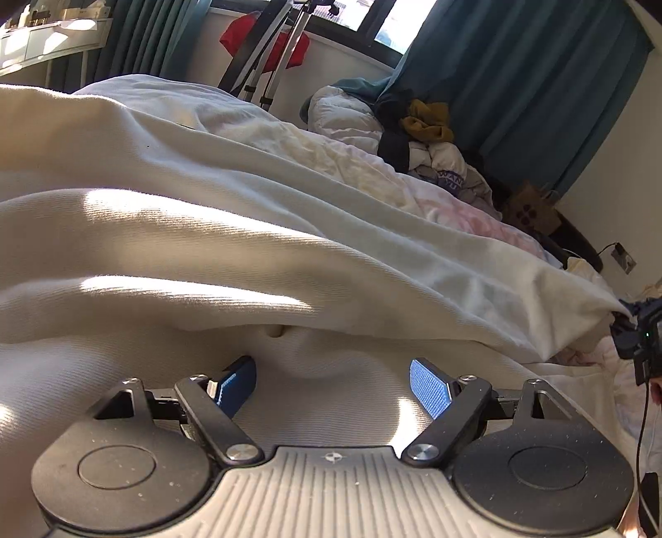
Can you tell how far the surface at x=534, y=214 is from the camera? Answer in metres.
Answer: Approximately 1.43m.
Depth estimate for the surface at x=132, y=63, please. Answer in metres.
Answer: Approximately 0.96m.
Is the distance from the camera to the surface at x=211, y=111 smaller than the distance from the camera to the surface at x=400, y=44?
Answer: Yes.
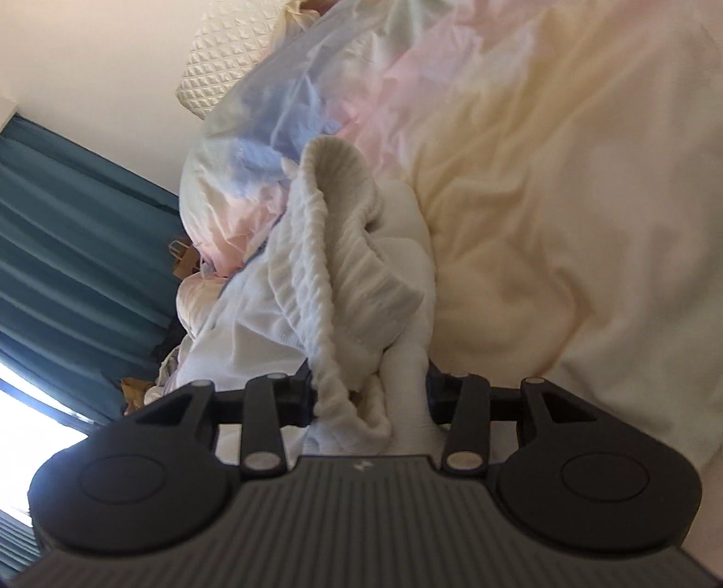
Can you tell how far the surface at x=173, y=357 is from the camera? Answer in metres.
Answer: Approximately 1.39m.
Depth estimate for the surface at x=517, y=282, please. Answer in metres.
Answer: Approximately 0.15m.
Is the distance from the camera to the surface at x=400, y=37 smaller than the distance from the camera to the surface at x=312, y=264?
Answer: No.
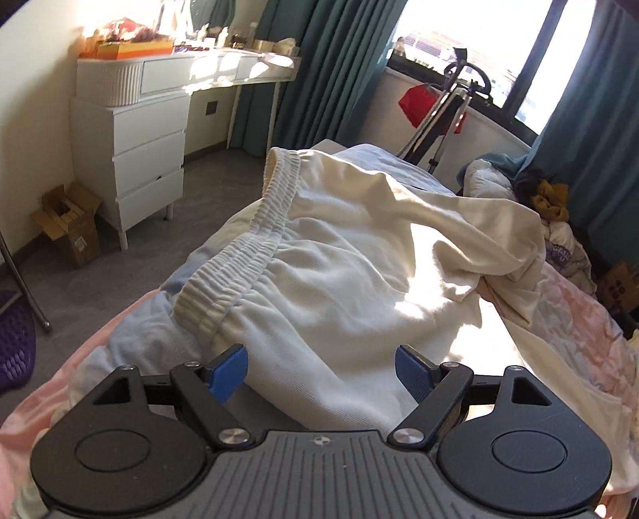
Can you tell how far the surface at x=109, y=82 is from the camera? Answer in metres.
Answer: Approximately 0.60m.
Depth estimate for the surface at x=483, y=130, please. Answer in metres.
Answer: Approximately 1.39m.
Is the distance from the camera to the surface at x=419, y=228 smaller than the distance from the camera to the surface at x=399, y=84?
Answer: Yes.
